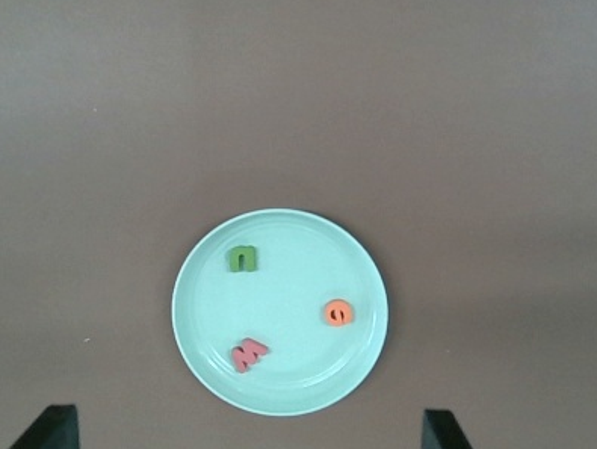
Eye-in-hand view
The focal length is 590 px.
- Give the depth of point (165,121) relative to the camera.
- 53.5 centimetres
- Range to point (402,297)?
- 55.7 centimetres
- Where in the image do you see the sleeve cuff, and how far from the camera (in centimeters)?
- No sleeve cuff in view, so I can't say.
